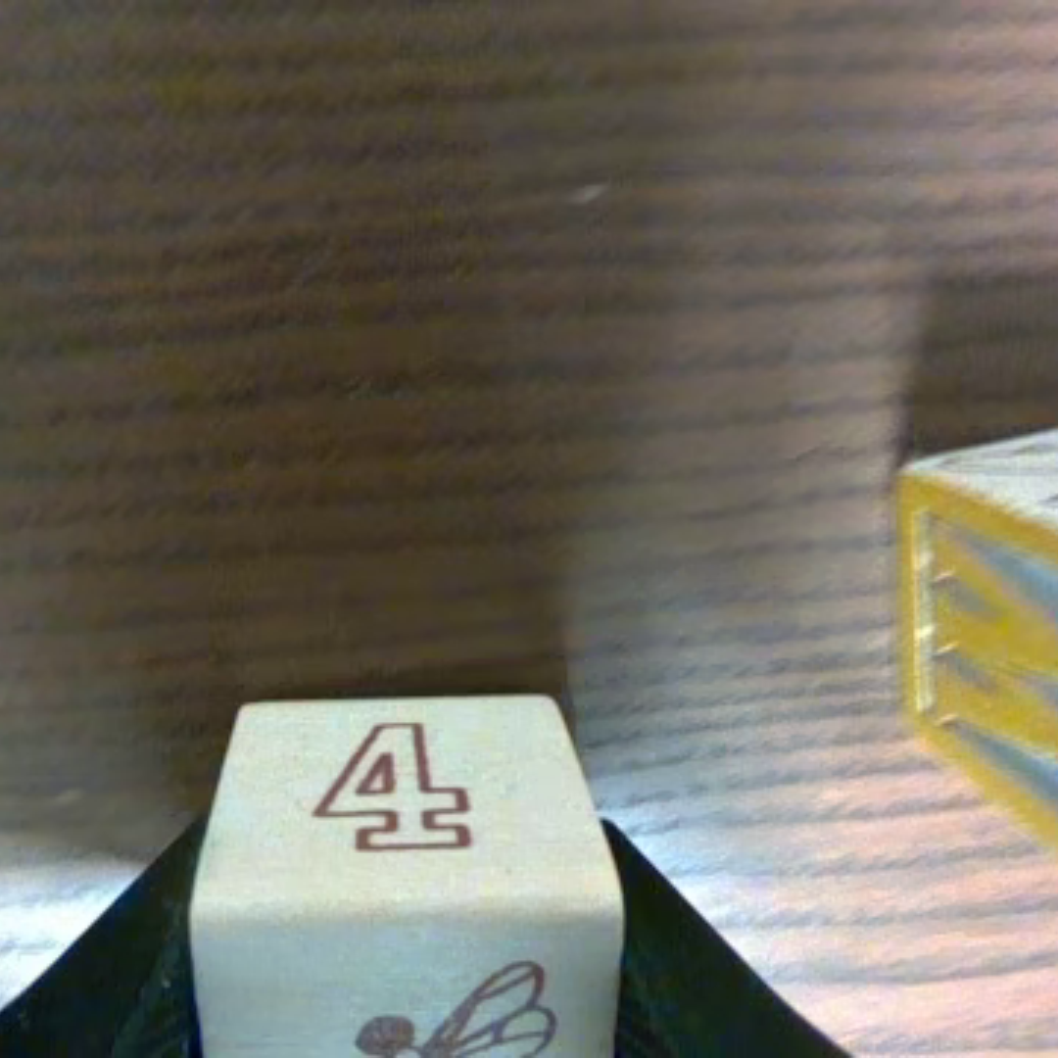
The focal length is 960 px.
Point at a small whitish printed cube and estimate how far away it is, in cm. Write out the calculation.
Location: (407, 915)
Edges: (198, 877), (615, 877)
Span in the image = 615 - 198 = 417 px
Real span ≈ 3.2 cm
Depth = focal length × real span / span in the image = 960 × 3.2 / 417 = 7.4 cm
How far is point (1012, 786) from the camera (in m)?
0.085
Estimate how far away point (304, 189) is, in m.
0.079
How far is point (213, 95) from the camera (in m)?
0.076
